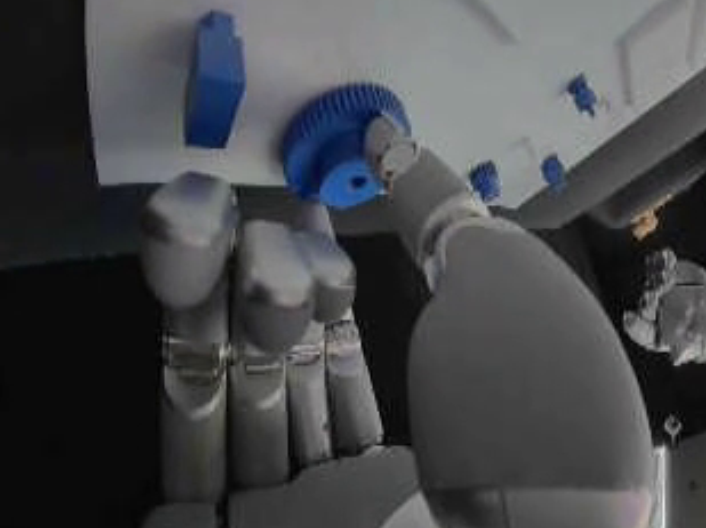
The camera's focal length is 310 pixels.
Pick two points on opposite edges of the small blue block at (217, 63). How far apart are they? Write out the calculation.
True span ≈ 3.0 cm
Edge pixels: (209, 147), (223, 15)
Span in pixels = sqrt((223 - 209)^2 + (147 - 15)^2) = 133 px
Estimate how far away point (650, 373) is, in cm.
200.6
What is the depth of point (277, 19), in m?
0.08
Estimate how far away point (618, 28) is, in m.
0.12
